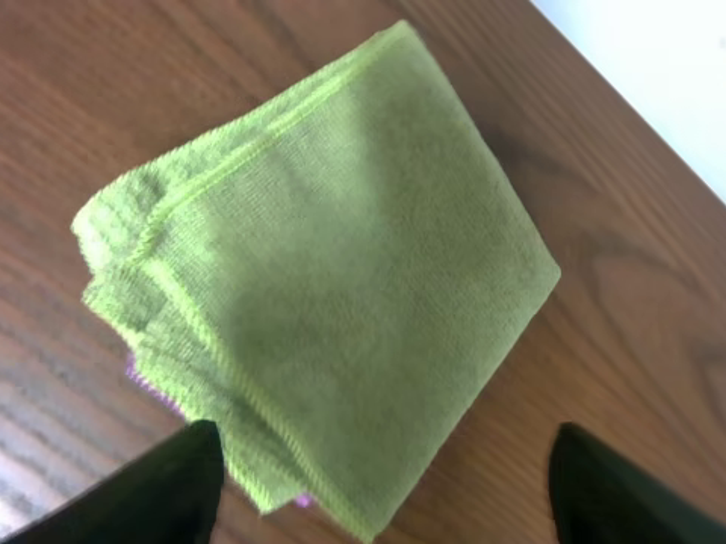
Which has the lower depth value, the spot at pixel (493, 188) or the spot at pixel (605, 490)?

The spot at pixel (605, 490)

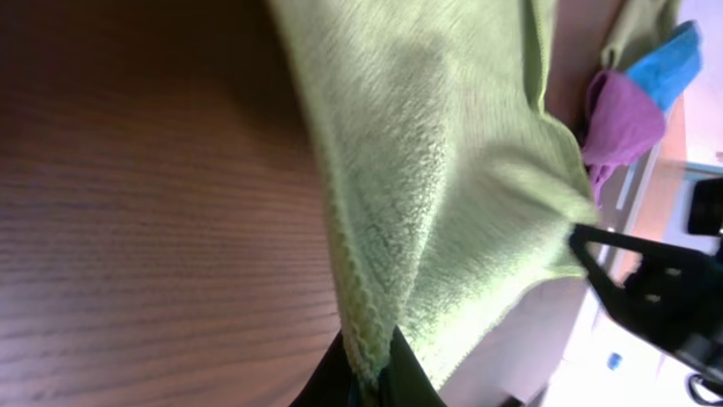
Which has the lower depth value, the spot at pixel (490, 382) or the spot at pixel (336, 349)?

The spot at pixel (336, 349)

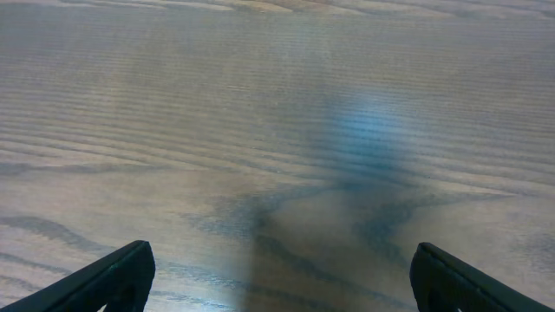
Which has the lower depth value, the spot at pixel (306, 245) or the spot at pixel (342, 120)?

The spot at pixel (306, 245)

